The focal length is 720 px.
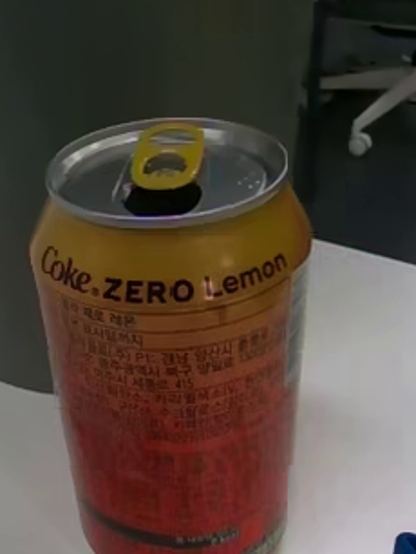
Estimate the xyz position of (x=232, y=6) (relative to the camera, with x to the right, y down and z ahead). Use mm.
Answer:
(7, -79, 220)

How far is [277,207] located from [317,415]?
5.23 inches

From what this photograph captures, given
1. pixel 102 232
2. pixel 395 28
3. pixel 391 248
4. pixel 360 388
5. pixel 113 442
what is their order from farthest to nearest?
1. pixel 395 28
2. pixel 391 248
3. pixel 360 388
4. pixel 113 442
5. pixel 102 232

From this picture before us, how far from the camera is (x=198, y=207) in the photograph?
0.154 meters

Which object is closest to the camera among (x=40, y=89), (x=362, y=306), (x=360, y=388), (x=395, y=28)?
(x=40, y=89)

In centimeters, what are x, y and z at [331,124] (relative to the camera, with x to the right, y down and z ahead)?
(37.9, -46.9, 232.1)

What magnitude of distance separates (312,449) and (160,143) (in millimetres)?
134

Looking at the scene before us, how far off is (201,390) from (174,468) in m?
0.025

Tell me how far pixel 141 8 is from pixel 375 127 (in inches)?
85.93

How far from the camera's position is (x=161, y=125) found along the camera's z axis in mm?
179

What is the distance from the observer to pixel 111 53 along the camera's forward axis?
211mm

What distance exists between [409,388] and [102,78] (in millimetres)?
163

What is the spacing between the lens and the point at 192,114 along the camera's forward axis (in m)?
0.233

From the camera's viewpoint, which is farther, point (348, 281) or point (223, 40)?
point (348, 281)

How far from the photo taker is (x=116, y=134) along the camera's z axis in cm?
17.9

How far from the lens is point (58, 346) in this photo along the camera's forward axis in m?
0.167

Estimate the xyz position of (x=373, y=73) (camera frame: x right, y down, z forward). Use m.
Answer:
(0.499, -0.615, 2.302)

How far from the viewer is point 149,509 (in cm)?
17.9

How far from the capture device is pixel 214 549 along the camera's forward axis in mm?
188

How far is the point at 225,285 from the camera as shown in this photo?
0.489ft

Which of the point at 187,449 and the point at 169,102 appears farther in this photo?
the point at 169,102

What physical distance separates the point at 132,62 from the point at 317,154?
76.74 inches

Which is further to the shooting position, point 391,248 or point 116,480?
point 391,248
